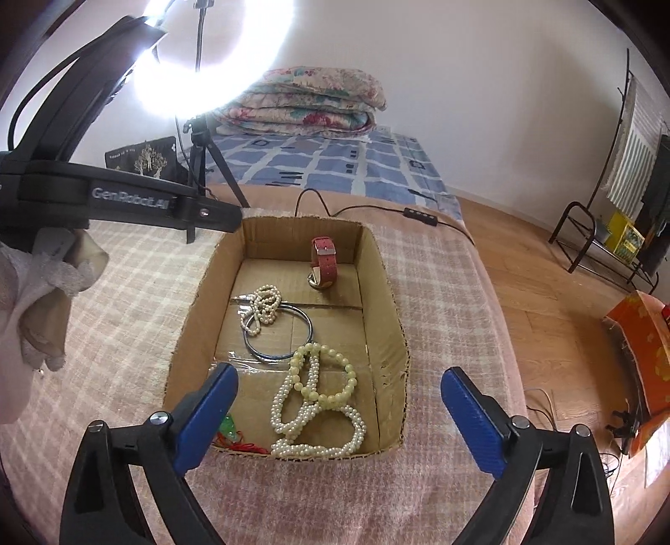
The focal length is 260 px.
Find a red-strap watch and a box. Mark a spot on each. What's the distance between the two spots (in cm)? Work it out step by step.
Red-strap watch: pixel (322, 277), depth ≈ 26.7 cm
Box: pixel (354, 315), depth ≈ 28.5 cm
Offset in the image plane ≈ 5.4 cm
Depth offset = 28.5 - 26.7 = 1.8 cm
Distance = √(offset in the image plane² + depth offset²) = √(5.4² + 1.8²) = 5.7 cm
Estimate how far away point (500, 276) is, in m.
0.933
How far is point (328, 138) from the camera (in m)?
0.927
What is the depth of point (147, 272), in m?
0.298
